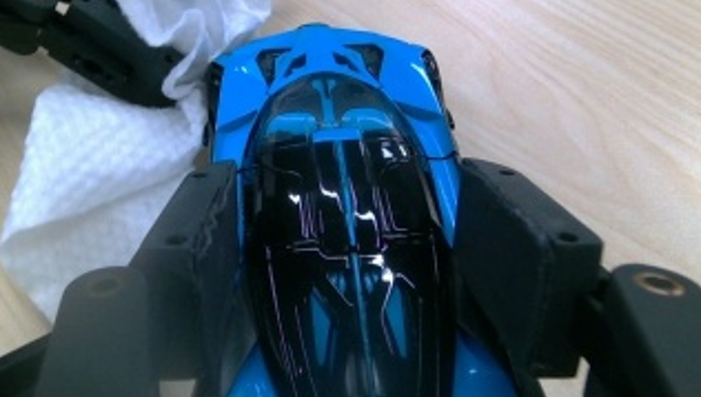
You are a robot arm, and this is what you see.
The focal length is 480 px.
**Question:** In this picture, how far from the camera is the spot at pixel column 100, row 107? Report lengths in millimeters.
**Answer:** about 123 millimeters

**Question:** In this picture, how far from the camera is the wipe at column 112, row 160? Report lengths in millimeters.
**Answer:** about 118 millimeters

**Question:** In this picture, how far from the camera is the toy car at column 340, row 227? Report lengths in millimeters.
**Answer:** about 99 millimeters

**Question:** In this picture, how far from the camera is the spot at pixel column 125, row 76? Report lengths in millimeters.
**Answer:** about 132 millimeters

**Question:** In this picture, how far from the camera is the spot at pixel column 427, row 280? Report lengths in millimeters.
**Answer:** about 99 millimeters

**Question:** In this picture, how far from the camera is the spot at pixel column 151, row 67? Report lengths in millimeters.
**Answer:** about 132 millimeters

